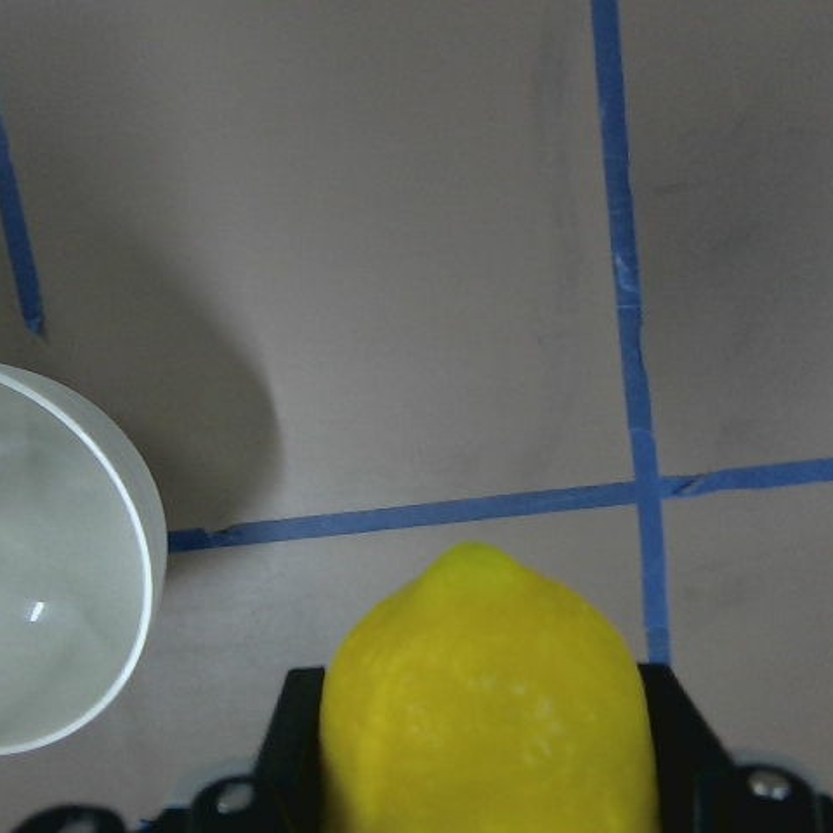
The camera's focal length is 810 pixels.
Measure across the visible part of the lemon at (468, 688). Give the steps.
Actual span ≈ 5.2 cm
Endpoints: (325, 688), (641, 688)
Apparent span = 641 - 325 = 316 px
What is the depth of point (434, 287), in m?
0.326
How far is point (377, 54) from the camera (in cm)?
30.8
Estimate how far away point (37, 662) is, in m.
0.343
